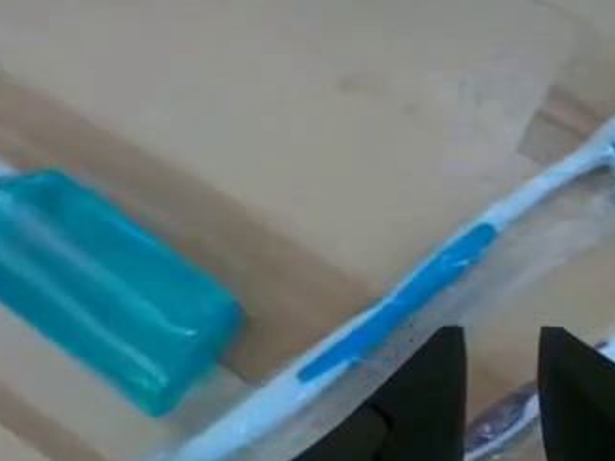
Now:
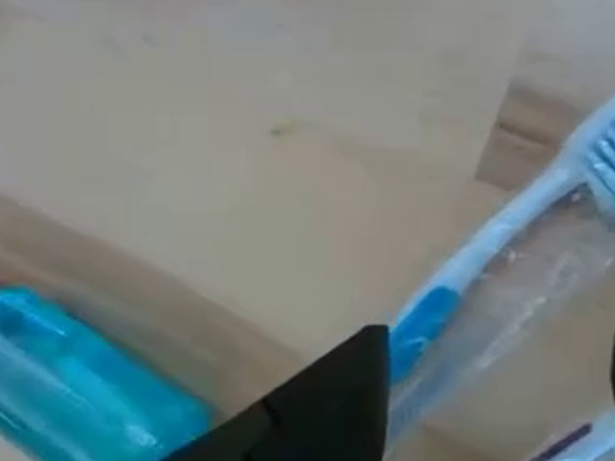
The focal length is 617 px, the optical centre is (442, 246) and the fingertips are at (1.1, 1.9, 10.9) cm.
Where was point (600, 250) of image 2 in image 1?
[609, 216]
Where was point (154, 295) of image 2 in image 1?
[193, 206]
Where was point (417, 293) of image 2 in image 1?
[465, 225]
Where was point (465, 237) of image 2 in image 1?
[509, 189]
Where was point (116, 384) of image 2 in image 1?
[157, 275]
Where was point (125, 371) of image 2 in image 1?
[167, 266]
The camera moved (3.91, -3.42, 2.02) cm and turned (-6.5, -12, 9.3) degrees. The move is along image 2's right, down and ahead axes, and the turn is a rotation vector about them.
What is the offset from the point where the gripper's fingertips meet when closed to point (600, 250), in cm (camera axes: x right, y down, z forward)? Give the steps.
Match in image 1: (609, 216)
Lens distortion: small
Corrected for the turn = (609, 216) rotated by (6.5, 12, -9.3) degrees = (748, 99)
Shift in y = 99 − 250 = -151 px
Pixels from centre = 99 − 246 = -147 px
Depth = (focal length × move down − pixels from centre × move ahead) ÷ shift = (617 × (-3.42) − (-147) × 2.02) ÷ (-151) = (-2110.14 − (-296.94)) ÷ (-151) = -1813.2 ÷ (-151) = 12.0 cm
Right of the camera = (x − centre x) × depth ÷ focal length = (600 − 442) × 12.0 ÷ 617 = 3.1 cm
Down from the camera = (y − centre y) × depth ÷ focal length = (250 − 246) × 12.0 ÷ 617 = 0.1 cm
Offset = (right, down, depth) − fingertips = (3.1, 0.1, 12.0) − (1.1, 1.9, 10.9) = (2.0, -1.8, 1.1) cm
Between the fingers? no
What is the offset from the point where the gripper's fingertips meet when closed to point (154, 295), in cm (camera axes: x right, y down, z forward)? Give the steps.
Match in image 1: (193, 206)
Lens distortion: small
Corrected for the turn = (193, 206) rotated by (6.5, 12, -9.3) degrees = (323, 168)
Shift in x = 323 − 154 = 169 px
Pixels from centre = 323 − 442 = -119 px
Depth = (focal length × move right − pixels from centre × move ahead) ÷ shift = (617 × 3.91 − (-119) × 2.02) ÷ 169 = (2412.47 − (-240.38)) ÷ 169 = 2652.85 ÷ 169 = 15.7 cm
Right of the camera = (x − centre x) × depth ÷ focal length = (154 − 442) × 15.7 ÷ 617 = -7.3 cm
Down from the camera = (y − centre y) × depth ÷ focal length = (295 − 246) × 15.7 ÷ 617 = 1.2 cm
Offset = (right, down, depth) − fingertips = (-7.3, 1.2, 15.7) − (1.1, 1.9, 10.9) = (-8.4, -0.7, 4.8) cm
Between the fingers? no
